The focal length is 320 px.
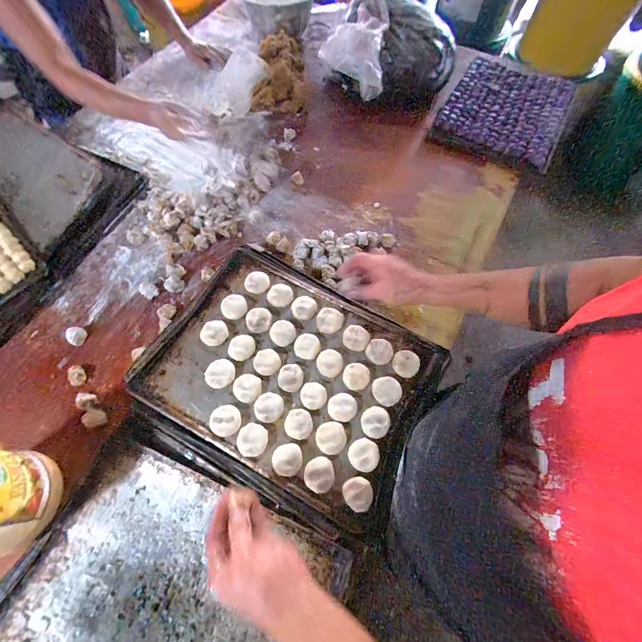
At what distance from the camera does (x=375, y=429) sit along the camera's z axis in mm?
512

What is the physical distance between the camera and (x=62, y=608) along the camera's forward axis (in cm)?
46.4

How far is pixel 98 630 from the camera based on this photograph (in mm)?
452

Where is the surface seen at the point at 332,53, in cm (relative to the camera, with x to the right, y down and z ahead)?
(2.8, -68.2, 81.3)

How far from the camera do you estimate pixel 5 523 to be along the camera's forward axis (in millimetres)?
425

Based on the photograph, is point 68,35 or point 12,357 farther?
point 68,35

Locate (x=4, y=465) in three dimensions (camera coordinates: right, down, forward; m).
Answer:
(-0.438, 0.200, 0.442)

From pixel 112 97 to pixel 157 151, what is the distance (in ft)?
0.553

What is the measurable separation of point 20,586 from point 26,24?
1.076 meters

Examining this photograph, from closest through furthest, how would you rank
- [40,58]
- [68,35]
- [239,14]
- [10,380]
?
[10,380], [40,58], [68,35], [239,14]

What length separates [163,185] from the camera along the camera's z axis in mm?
834

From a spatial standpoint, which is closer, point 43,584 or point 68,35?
point 43,584

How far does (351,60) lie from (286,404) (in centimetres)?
85.5

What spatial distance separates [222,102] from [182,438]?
3.029 ft

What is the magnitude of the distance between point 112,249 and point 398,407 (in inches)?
28.64

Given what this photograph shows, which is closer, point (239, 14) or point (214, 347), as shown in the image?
point (214, 347)

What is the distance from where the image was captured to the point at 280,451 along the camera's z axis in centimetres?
49.6

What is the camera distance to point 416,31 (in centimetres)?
85.6

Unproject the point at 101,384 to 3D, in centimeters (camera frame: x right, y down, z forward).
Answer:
(-42.3, 12.3, 61.5)

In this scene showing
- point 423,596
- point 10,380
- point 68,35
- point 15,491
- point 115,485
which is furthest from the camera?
point 68,35

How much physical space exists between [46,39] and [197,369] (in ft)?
2.755

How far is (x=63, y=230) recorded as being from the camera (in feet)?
2.334

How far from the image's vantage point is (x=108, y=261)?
0.735 meters
